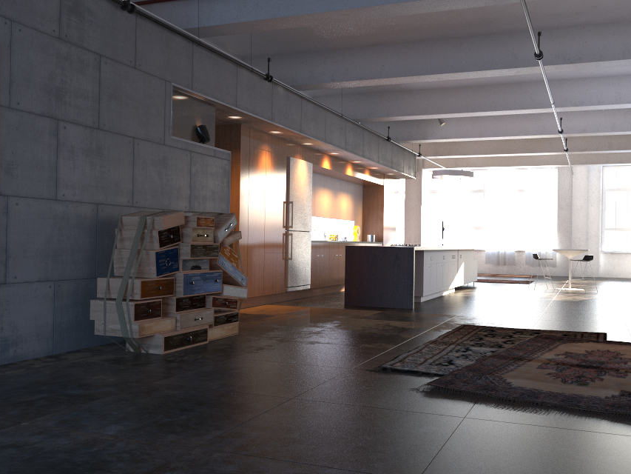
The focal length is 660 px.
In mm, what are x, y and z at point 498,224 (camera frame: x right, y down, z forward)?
(6456, -457, 22916)

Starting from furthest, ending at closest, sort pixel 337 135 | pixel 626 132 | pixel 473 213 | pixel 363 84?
pixel 473 213
pixel 626 132
pixel 337 135
pixel 363 84

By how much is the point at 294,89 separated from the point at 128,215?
449cm

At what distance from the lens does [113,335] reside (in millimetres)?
5728

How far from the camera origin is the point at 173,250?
6156 millimetres

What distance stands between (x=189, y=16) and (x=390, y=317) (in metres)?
4.60

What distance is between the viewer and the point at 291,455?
3.08 metres

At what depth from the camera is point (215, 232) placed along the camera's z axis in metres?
6.67

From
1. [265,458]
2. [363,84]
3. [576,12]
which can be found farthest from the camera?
[363,84]

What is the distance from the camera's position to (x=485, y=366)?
17.1 ft

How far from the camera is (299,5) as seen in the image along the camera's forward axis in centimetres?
713

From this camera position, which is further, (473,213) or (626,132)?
(473,213)

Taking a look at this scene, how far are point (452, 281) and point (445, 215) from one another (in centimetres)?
1049

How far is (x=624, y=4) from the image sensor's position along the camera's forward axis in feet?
25.8

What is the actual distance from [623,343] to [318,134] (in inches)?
239

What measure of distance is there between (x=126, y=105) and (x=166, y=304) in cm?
202

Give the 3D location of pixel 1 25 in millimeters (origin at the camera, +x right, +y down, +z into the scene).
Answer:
(-2446, -1647, 5216)

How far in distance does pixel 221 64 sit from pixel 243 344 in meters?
3.66

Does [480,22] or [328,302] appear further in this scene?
[328,302]

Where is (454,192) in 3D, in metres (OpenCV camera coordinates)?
(5.03, -1.59, 23.54)

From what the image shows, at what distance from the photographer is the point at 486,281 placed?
18092mm

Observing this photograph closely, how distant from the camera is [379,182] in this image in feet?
51.6
